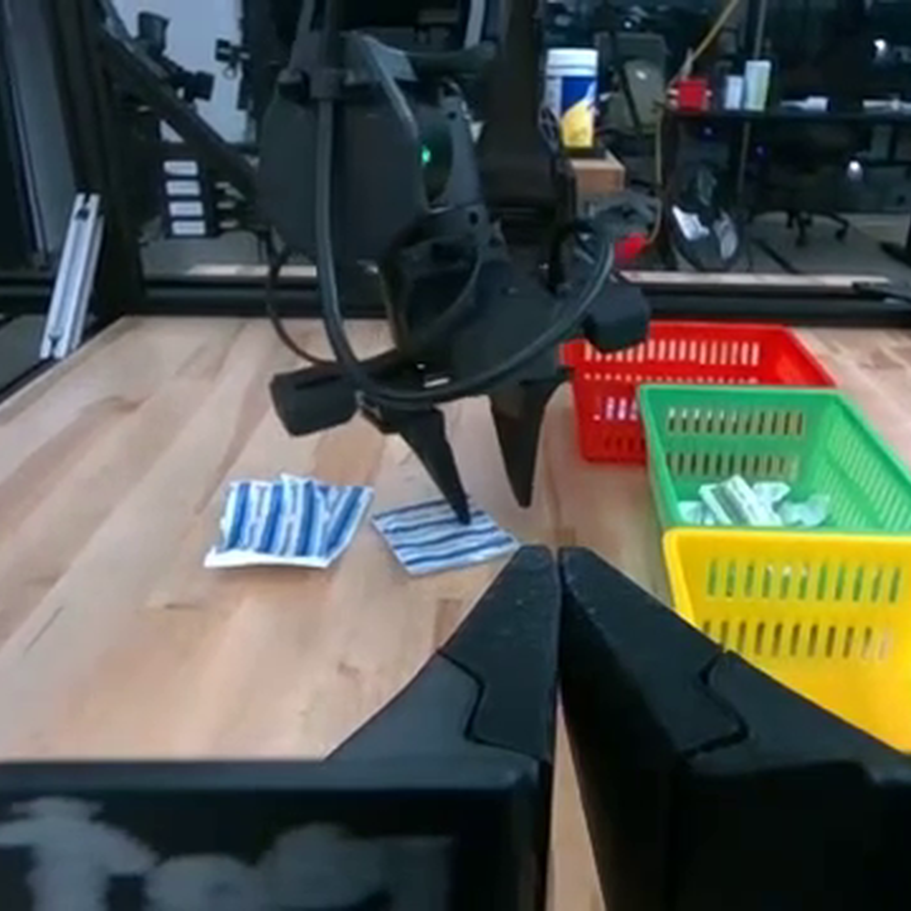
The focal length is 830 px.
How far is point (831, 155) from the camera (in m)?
3.757
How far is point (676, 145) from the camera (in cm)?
341.1
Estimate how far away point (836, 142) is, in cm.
373.2
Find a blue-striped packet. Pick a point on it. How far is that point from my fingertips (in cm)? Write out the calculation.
Where the fingertips would meet: at (573, 594), depth ≈ 10.9 cm
Blue-striped packet: at (289, 517), depth ≈ 42.2 cm
Ahead = object depth − fingertip depth = 42.2 − 10.9 = 31.3 cm
Right of the fingertips ≈ -11.4 cm
Down from the fingertips ≈ 1.4 cm
Straight-line distance = √(ahead² + right² + down²) = √(31.3² + (-11.4)² + 1.4²) = 33.3 cm
